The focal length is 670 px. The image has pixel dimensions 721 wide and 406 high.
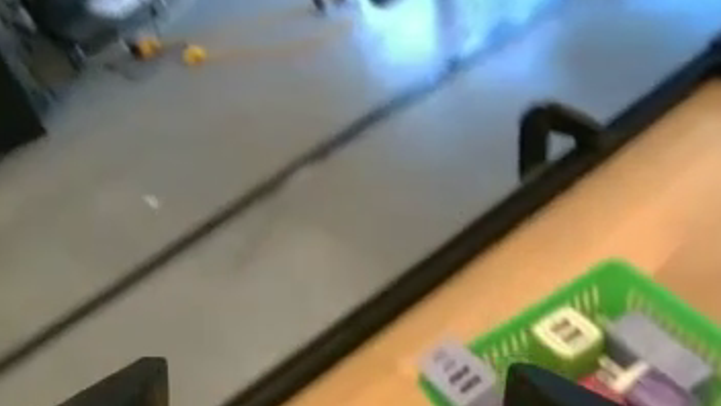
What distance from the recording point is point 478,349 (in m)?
0.398

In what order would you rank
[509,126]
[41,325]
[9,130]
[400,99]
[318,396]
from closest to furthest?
1. [318,396]
2. [41,325]
3. [509,126]
4. [400,99]
5. [9,130]

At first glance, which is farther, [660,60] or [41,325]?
[660,60]

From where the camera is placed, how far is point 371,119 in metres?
2.216

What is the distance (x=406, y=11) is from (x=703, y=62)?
7.178 feet

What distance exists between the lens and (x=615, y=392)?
359mm

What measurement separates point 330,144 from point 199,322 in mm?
762

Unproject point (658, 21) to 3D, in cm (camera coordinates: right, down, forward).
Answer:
(94.4, -57.2, 233.5)

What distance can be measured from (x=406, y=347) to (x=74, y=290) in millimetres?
1617

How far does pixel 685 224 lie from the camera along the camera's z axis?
1.709 feet

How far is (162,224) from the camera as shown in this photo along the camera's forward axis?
1.993m

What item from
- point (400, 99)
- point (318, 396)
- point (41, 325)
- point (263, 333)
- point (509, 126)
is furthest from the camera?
point (400, 99)

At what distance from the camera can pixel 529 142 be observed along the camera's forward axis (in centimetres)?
62.2

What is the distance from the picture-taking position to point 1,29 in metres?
2.460

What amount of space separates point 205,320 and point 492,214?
4.104ft

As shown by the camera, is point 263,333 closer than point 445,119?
Yes

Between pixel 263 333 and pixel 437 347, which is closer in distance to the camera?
pixel 437 347

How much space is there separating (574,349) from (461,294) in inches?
5.14

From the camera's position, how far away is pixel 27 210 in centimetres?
219.3

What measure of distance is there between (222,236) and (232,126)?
57.4cm

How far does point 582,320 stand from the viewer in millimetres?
397

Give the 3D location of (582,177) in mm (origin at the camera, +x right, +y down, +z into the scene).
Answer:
(179, -19, 575)

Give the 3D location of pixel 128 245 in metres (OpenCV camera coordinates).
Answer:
(-0.707, 0.126, 1.945)
